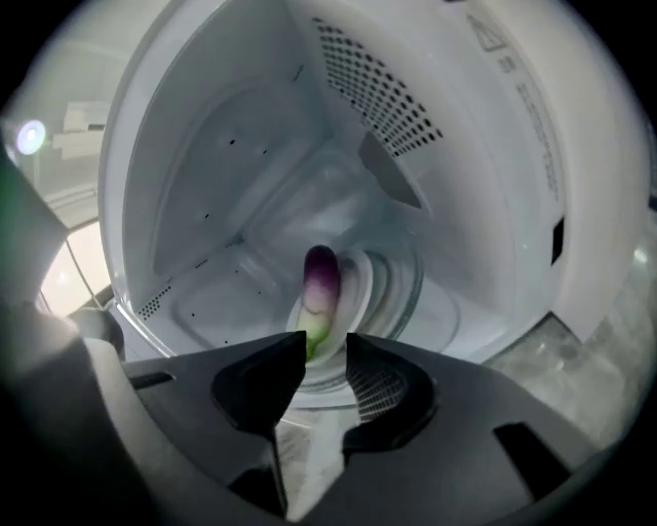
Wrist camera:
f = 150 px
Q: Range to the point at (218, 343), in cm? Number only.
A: 16.3
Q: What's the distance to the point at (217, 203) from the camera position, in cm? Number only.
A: 17.5
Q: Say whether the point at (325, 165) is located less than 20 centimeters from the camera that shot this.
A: no
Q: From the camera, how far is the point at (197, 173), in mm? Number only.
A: 114
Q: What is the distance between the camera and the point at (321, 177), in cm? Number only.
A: 25.1
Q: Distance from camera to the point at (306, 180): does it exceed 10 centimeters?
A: yes
